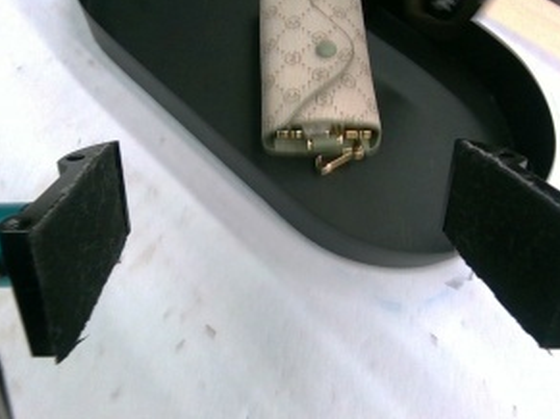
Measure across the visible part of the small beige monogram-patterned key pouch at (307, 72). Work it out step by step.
Physical span ≈ 5.8 cm
Edge pixels: (260, 72), (370, 72)
Span in pixels = 370 - 260 = 110 px
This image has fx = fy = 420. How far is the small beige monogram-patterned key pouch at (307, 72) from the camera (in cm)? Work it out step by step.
Distance = focal length × physical span / span in pixels = 420 × 5.8 / 110 = 22.1 cm
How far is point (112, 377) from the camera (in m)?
0.18
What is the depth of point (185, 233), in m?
0.21
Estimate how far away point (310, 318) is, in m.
0.19
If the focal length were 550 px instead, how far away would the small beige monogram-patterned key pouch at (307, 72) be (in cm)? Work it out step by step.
Distance = focal length × physical span / span in pixels = 550 × 5.8 / 110 = 29.0 cm
